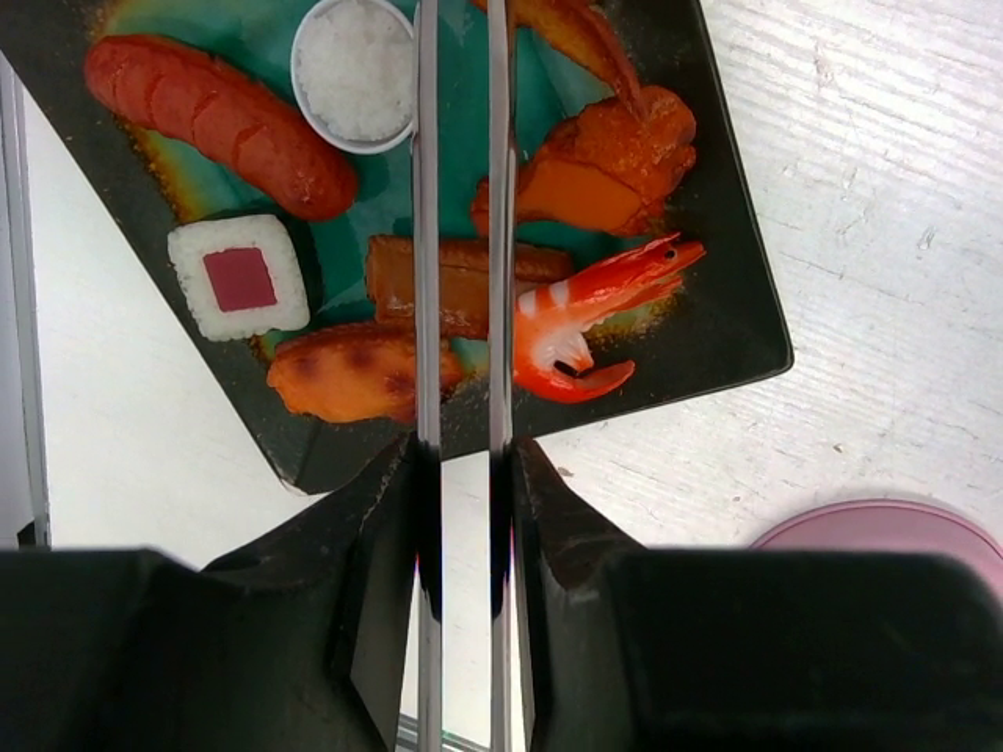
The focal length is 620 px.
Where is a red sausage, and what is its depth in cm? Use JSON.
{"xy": [162, 85], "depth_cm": 18.4}
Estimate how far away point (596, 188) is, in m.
0.17
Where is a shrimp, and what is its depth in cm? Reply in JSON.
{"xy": [558, 312], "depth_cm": 19.2}
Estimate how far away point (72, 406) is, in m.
0.31
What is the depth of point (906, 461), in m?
0.23
